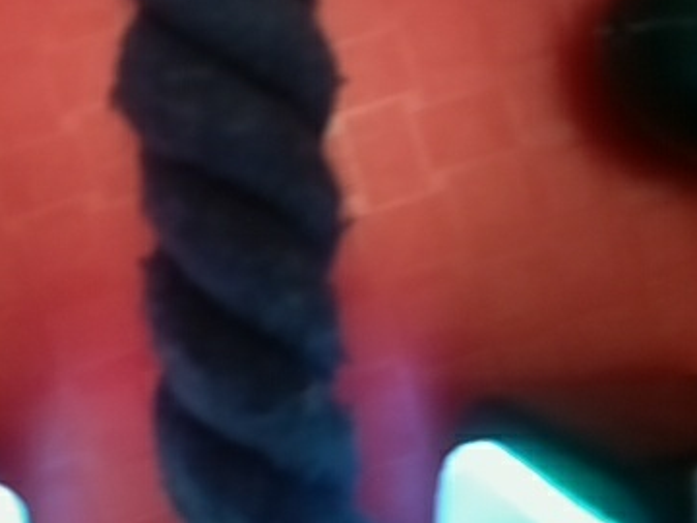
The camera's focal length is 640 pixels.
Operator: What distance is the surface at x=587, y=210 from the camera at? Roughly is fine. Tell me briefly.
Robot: Approximately 0.10 meters.
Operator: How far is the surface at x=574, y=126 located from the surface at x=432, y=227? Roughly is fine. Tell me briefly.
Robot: 0.03 meters or so.
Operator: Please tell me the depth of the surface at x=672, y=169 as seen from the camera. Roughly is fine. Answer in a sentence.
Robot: Its depth is about 0.10 meters.
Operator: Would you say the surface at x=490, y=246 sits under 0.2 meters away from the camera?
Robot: yes
